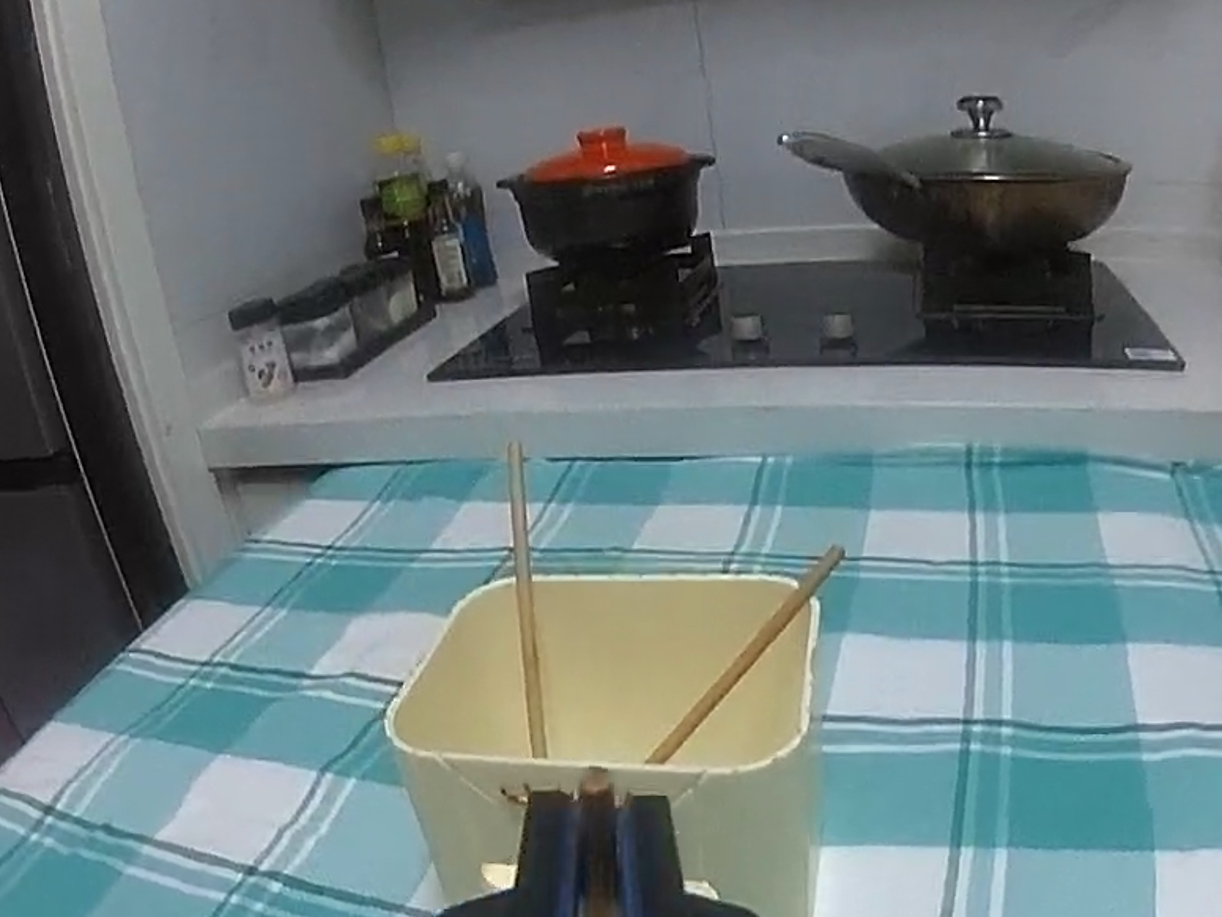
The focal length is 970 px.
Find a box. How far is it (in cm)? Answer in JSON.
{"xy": [629, 649], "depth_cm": 44.1}
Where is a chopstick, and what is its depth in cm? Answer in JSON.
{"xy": [699, 720], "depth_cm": 42.1}
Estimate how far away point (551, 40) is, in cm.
120.9
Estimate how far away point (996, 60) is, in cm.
104.4
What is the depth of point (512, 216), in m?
1.365
